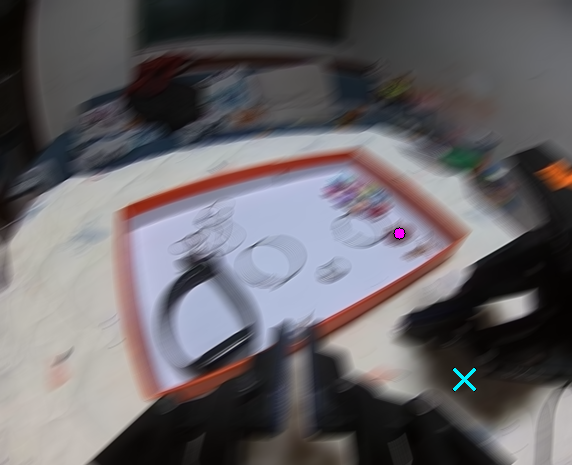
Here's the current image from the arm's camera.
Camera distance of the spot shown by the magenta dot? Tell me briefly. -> It's about 28.1 cm away.
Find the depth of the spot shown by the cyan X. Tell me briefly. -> Approximately 15.5 cm.
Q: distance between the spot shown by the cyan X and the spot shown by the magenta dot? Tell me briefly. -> Best guess: 17.8 cm.
